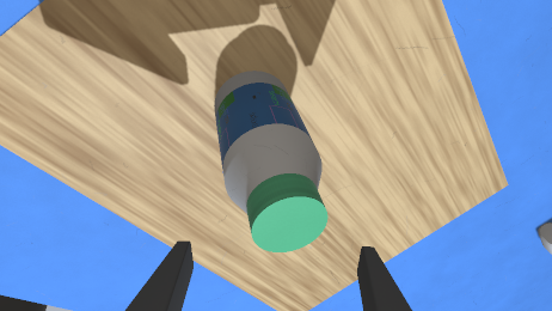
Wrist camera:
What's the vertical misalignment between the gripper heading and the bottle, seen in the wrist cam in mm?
Up 25 millimetres.
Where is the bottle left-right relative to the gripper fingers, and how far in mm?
Left 3 millimetres.
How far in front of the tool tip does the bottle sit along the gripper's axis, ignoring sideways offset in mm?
About 25 millimetres.
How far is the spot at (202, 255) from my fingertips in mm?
About 159 millimetres.
